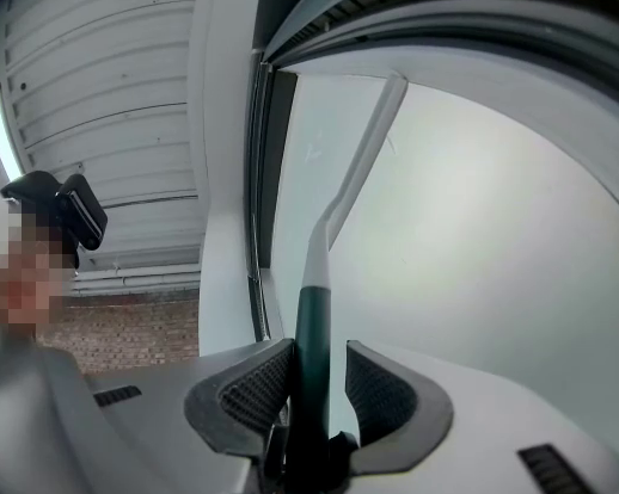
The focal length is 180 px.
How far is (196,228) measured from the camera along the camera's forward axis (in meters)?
1.72

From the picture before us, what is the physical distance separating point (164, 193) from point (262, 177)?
1452 mm

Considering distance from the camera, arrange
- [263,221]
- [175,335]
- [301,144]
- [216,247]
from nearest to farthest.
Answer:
[301,144] → [263,221] → [216,247] → [175,335]

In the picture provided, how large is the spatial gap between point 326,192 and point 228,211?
3.547 ft

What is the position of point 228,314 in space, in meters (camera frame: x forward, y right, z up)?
(0.747, -0.366, -0.301)

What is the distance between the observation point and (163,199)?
138.3cm

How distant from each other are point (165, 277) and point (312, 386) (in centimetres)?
212.8

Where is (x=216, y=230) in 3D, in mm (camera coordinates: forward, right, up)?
(1060, -576, 103)

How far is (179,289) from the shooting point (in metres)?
1.76

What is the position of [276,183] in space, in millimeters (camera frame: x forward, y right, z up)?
(558, -106, 204)

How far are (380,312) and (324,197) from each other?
0.700 ft

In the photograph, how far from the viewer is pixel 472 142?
3.65 inches

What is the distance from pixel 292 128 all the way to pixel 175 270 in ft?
5.93

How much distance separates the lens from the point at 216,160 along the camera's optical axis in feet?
3.60

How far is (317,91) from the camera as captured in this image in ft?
0.93

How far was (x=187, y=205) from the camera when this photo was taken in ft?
4.97

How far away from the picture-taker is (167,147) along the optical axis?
1097mm

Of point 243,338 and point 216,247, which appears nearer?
point 243,338

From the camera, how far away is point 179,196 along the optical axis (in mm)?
1425

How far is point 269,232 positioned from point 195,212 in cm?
132.9

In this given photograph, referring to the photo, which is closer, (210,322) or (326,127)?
(326,127)

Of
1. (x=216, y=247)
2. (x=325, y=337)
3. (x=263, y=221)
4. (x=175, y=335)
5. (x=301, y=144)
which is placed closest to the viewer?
(x=325, y=337)

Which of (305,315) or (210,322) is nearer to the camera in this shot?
(305,315)
